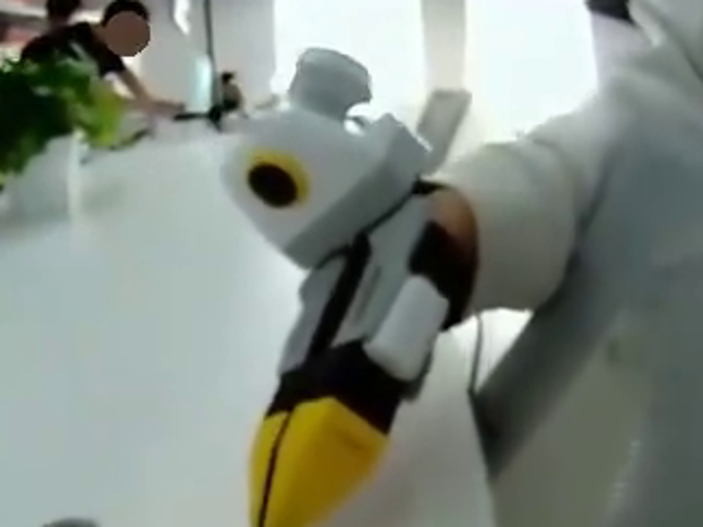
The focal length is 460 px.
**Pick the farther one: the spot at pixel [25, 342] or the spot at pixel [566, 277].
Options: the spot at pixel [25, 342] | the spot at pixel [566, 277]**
the spot at pixel [25, 342]

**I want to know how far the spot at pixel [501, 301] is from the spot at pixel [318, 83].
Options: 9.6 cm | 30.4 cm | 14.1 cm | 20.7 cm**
14.1 cm

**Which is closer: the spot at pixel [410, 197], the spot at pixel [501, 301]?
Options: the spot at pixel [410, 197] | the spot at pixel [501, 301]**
the spot at pixel [410, 197]

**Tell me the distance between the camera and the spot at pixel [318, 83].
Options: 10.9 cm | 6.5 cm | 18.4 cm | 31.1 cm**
18.4 cm

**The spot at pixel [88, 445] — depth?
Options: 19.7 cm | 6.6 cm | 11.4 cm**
19.7 cm

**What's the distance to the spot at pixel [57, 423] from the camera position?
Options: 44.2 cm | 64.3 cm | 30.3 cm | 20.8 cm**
20.8 cm

